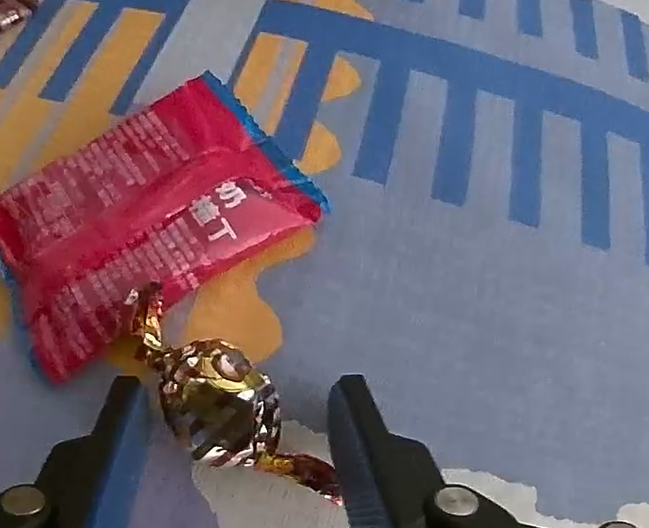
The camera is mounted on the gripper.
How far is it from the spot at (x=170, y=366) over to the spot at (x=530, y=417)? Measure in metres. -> 0.087 m
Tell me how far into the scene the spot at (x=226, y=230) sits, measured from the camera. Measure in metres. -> 0.133 m
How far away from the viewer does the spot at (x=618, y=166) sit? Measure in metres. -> 0.169 m
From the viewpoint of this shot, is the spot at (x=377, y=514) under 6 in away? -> yes
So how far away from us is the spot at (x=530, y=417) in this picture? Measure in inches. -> 5.3 in
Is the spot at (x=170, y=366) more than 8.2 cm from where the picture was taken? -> yes
